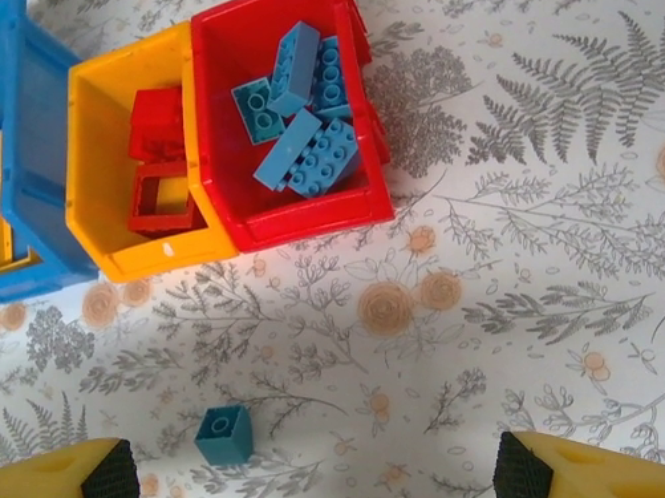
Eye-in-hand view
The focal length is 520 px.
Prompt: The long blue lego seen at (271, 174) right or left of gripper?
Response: left

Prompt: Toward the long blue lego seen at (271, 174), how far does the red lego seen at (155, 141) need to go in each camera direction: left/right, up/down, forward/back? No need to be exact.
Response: right by 0.10m, then down by 0.04m, then back by 0.05m

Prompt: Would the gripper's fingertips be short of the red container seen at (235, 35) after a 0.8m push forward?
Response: nope

